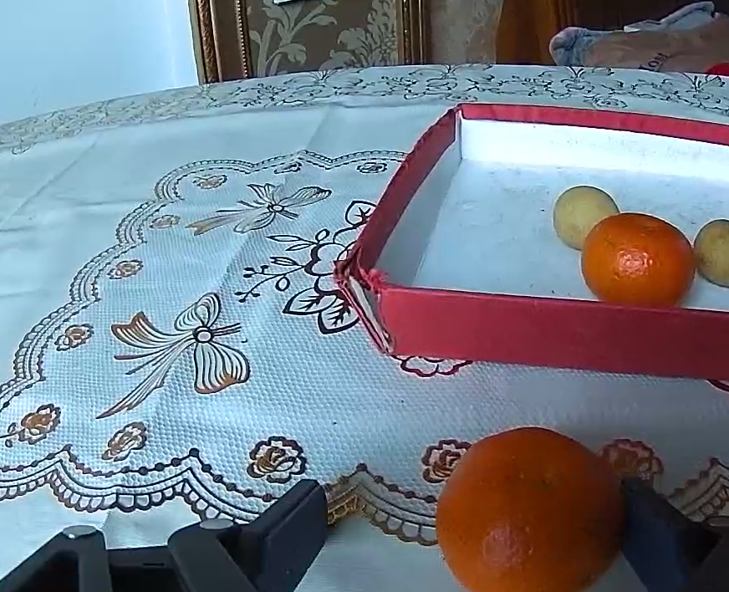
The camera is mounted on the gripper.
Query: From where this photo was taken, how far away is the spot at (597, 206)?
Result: 255 mm from the camera.
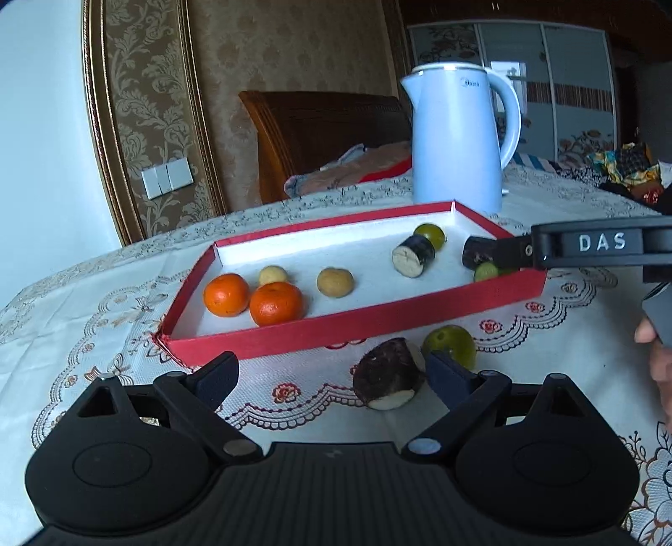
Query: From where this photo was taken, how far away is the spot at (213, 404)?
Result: 103 mm from the camera.
